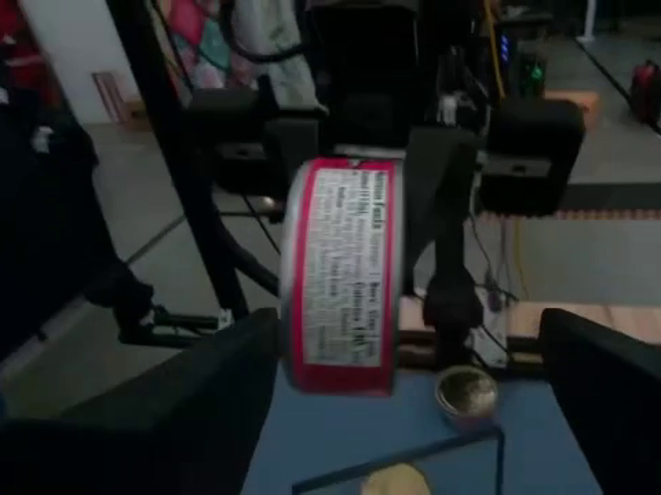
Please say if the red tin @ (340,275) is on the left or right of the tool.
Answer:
left
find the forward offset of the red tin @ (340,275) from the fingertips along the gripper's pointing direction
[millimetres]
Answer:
8
